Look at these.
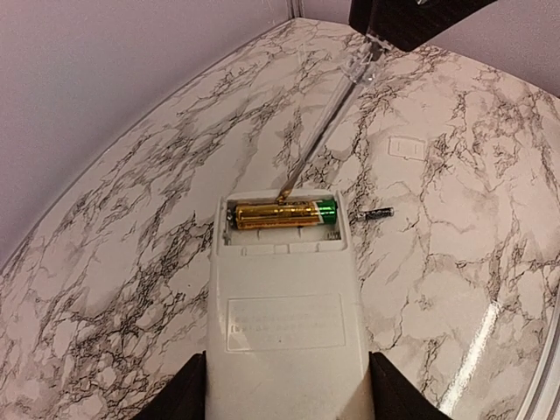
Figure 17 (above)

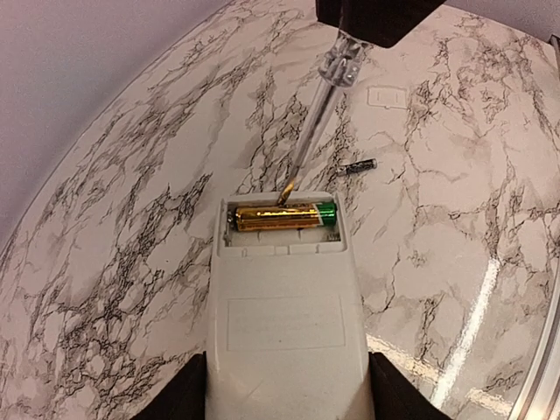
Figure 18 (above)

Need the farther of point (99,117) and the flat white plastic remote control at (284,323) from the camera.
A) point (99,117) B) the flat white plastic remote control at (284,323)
A) point (99,117)
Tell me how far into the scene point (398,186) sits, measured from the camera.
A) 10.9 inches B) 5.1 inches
A) 10.9 inches
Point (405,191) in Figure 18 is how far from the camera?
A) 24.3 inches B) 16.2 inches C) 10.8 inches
C) 10.8 inches
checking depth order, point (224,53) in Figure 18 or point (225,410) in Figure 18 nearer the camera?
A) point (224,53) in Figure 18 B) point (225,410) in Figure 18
B) point (225,410) in Figure 18
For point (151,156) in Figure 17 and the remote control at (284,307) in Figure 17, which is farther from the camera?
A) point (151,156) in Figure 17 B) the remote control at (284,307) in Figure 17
A) point (151,156) in Figure 17
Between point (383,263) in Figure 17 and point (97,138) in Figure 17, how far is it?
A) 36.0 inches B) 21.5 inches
B) 21.5 inches
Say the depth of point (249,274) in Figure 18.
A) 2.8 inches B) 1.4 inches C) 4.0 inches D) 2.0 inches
C) 4.0 inches
